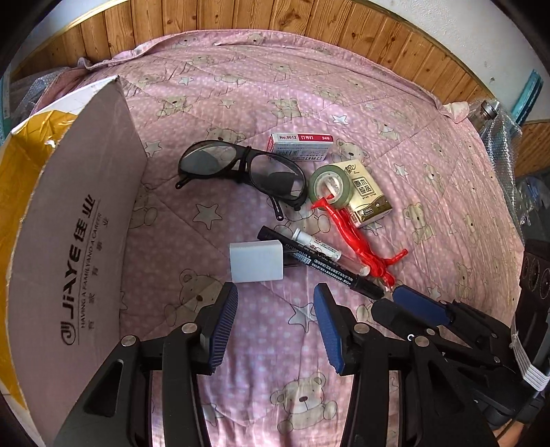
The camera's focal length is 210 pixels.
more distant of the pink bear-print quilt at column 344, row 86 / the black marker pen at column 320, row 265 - The pink bear-print quilt
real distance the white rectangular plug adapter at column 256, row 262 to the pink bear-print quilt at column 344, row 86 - 42.3 centimeters
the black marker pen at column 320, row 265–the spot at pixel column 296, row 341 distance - 7.1 centimeters
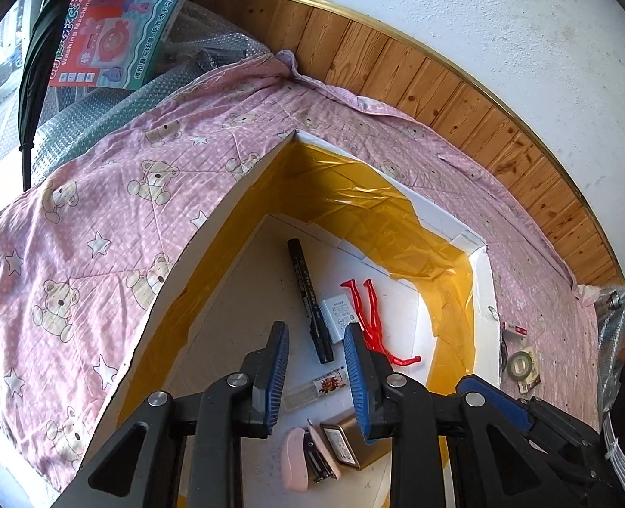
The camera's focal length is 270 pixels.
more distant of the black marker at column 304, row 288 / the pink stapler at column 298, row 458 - The black marker
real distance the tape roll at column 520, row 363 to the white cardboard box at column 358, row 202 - 36.7 centimeters
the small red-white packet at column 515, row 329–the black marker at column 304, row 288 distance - 33.3 centimeters
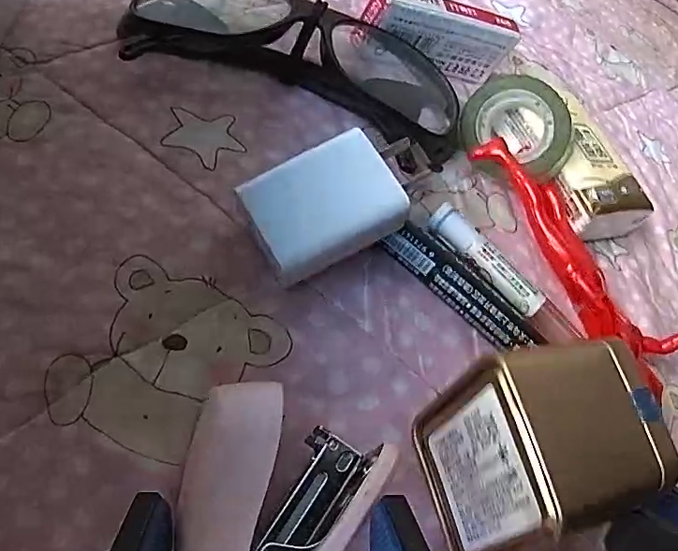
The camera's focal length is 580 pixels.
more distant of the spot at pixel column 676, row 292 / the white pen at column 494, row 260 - The spot at pixel column 676, row 292
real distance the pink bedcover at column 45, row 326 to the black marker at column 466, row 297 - 12.7 centimeters
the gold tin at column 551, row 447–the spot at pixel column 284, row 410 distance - 7.0 centimeters
